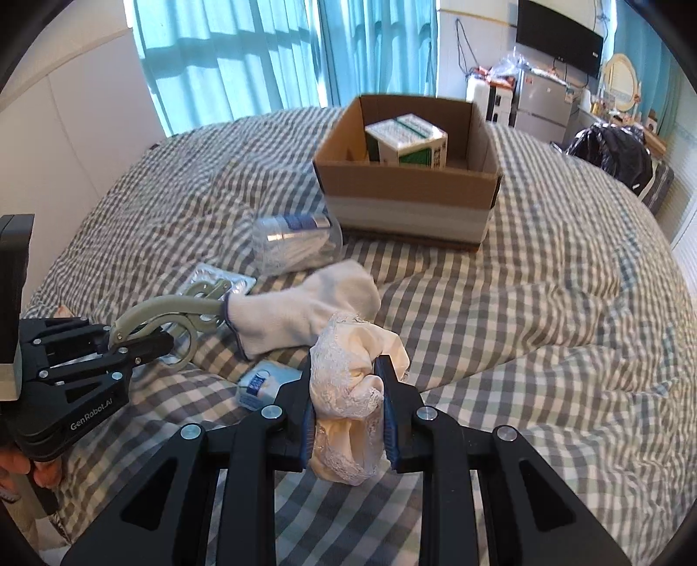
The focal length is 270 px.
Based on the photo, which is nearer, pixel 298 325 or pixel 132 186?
pixel 298 325

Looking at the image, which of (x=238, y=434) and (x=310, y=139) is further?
(x=310, y=139)

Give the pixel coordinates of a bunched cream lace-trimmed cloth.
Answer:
(348,400)

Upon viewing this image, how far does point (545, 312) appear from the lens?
212 mm

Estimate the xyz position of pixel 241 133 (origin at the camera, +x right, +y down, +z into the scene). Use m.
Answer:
(-0.265, -0.394, 0.544)

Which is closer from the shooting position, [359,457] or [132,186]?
[359,457]

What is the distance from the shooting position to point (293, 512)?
0.109m

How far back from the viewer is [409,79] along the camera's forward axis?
1.616 metres

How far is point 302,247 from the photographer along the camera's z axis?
0.274 meters

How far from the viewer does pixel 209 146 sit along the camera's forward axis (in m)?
0.538

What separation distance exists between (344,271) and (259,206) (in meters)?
0.239

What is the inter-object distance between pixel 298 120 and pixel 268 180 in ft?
0.786

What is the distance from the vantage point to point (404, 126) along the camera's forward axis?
28.7 centimetres

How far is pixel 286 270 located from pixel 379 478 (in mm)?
218

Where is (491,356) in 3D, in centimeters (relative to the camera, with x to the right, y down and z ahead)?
(12.0, 5.4, 19.8)

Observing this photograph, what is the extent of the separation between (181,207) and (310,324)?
36.2 cm

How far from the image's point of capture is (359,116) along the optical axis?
0.358 meters

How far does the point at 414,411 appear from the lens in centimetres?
7.5
